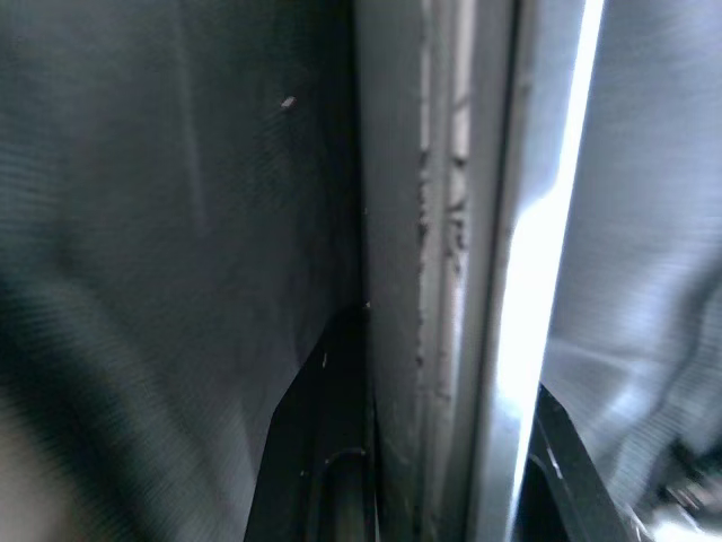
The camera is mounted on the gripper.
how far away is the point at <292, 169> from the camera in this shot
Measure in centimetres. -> 7.9
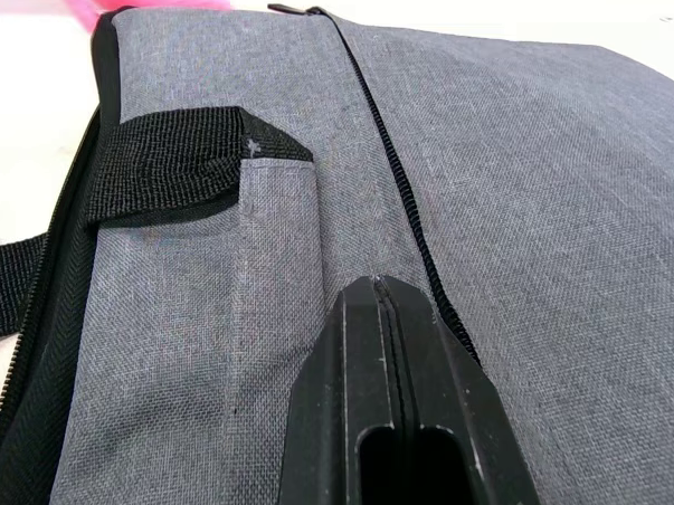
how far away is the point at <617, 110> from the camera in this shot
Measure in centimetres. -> 15.5
